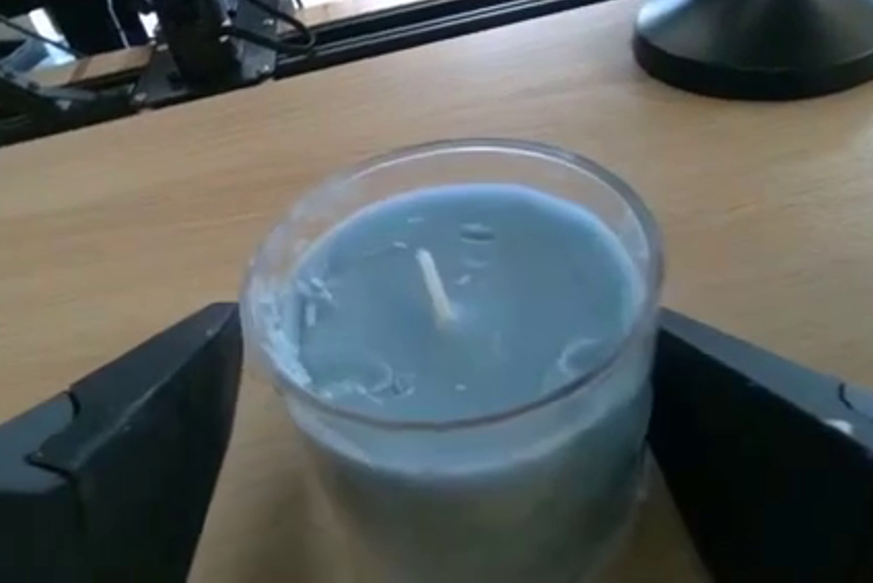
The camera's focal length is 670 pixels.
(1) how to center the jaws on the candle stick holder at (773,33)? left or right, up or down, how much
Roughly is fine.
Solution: Right 227 mm, up 16 mm.
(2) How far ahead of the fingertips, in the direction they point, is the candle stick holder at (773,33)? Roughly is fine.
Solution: About 322 mm.
